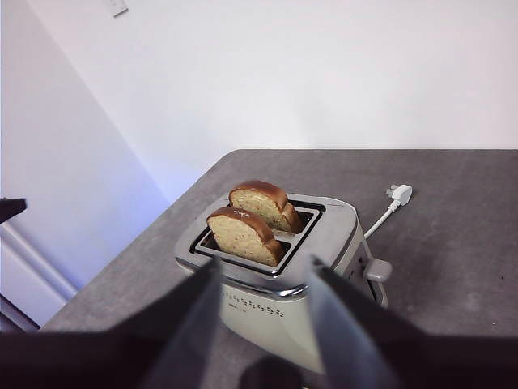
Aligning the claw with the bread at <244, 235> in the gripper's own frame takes 2.5 cm left and 13.4 cm down.
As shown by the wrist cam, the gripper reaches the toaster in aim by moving down.
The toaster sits 39.5 cm from the camera.
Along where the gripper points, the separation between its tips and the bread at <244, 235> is 27.6 cm.
